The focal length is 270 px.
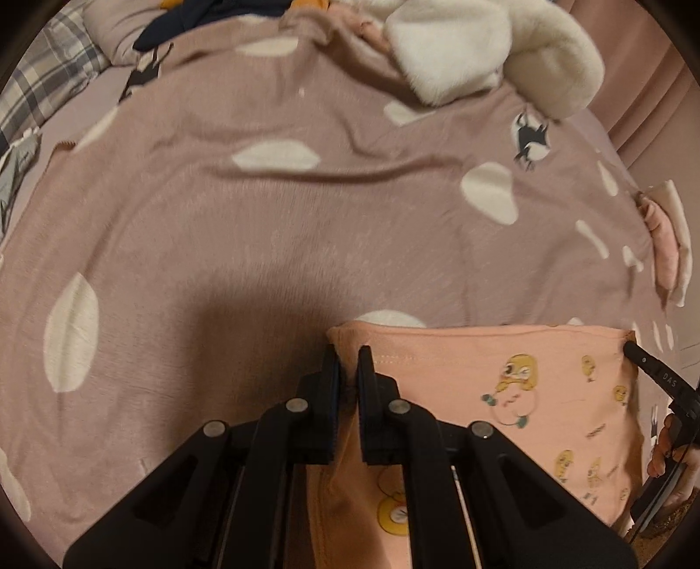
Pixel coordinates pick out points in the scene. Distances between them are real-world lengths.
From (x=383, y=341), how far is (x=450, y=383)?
0.140 ft

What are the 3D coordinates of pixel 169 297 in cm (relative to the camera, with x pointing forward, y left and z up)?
(11.4, 9.2, -0.5)

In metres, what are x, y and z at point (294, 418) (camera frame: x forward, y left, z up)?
(0.069, 0.016, -0.038)

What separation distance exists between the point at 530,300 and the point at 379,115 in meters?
0.216

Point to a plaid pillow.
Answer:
(39, 88)

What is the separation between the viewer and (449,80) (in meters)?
0.207

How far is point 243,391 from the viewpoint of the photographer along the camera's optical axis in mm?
108

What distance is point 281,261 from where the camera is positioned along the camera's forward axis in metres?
0.139

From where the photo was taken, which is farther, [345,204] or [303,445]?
[345,204]

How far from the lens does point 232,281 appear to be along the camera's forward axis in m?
0.127

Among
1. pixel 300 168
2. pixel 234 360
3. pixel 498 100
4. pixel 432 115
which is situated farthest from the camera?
pixel 498 100

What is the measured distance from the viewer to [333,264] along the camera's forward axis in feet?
0.481

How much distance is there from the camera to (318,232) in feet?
0.501

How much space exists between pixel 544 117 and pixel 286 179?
0.386 metres

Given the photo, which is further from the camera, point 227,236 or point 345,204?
point 345,204

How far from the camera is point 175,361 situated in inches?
4.08

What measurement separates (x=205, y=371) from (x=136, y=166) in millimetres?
158

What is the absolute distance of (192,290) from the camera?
0.119 meters
